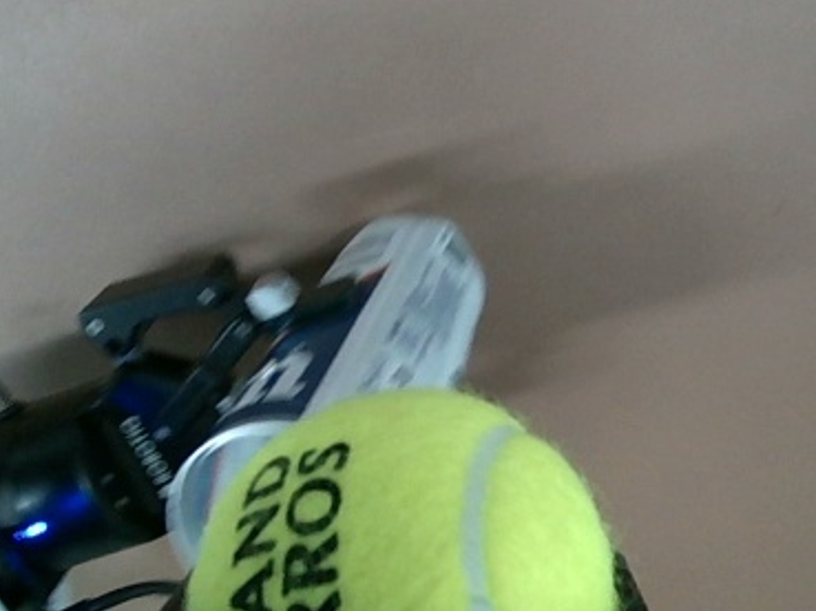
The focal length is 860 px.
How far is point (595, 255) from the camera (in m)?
0.438
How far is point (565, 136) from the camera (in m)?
0.412
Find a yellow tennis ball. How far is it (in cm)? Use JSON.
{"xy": [405, 603], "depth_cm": 10.8}
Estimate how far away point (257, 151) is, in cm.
42.9
